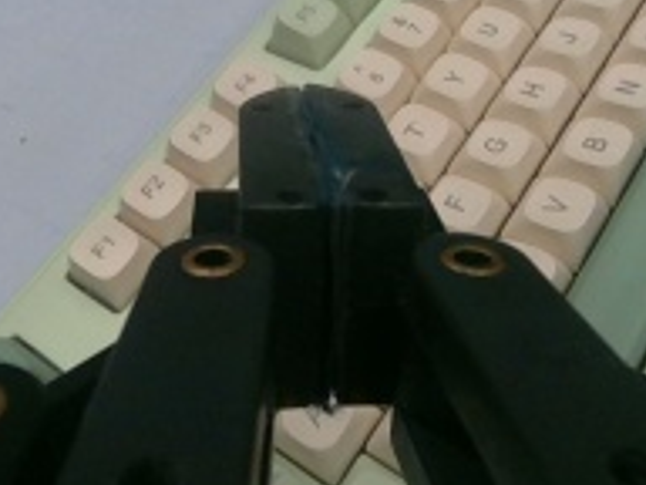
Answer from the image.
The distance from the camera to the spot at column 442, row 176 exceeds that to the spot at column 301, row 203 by 93 millimetres.
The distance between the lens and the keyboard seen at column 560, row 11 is 197 millimetres.
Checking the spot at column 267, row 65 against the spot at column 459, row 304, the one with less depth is the spot at column 459, row 304.
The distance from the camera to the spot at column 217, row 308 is 71 millimetres.
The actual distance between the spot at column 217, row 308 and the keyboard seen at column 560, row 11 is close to 160 millimetres.
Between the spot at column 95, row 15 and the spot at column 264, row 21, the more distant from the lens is the spot at column 95, row 15.
